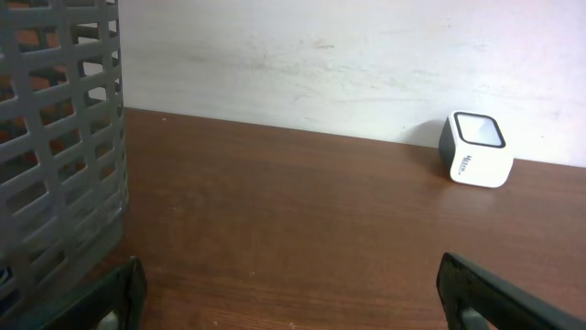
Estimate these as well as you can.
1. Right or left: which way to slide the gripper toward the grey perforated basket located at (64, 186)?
Left.
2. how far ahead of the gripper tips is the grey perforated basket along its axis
11.0 cm.
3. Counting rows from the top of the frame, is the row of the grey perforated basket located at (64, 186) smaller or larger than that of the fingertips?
Smaller.
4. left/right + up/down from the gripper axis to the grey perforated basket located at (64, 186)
Left: 16.2 cm, then down: 3.3 cm.
